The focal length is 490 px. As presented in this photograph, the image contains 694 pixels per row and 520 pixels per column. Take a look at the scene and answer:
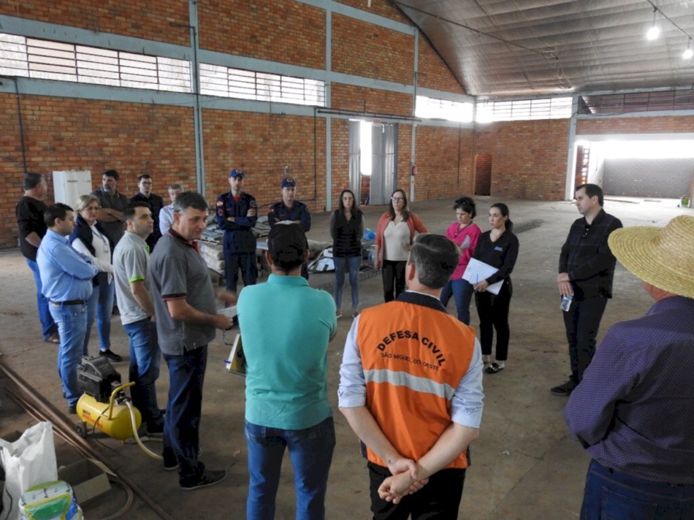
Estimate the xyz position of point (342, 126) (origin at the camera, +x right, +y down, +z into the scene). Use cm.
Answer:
(-13, -397, 1465)

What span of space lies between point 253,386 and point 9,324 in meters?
4.73

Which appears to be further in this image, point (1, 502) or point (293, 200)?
point (293, 200)

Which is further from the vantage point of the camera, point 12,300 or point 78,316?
point 12,300

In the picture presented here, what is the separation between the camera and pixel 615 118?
17.3 meters

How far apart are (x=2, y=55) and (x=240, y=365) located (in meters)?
9.15

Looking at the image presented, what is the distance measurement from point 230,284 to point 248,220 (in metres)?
0.83

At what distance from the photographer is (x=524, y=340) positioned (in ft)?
16.8

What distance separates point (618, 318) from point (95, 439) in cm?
547

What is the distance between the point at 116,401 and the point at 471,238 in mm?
3095

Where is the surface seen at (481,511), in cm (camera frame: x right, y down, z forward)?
(71, 132, 260)

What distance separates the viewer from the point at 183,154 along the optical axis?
36.6ft

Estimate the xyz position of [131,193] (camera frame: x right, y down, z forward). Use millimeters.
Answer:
(-4516, -1387, 10367)

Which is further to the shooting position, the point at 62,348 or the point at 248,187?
the point at 248,187

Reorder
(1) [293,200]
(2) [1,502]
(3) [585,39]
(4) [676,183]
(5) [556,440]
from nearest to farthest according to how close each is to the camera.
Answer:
(2) [1,502], (5) [556,440], (1) [293,200], (3) [585,39], (4) [676,183]

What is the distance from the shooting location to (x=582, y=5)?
12859 mm

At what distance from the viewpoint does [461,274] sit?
14.1ft

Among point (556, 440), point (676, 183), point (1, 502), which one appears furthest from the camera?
point (676, 183)

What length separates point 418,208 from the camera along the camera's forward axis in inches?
634

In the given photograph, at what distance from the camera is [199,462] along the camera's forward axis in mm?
2770

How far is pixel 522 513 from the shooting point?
258 cm

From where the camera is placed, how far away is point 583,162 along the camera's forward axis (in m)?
19.2

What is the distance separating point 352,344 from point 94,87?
9.95m
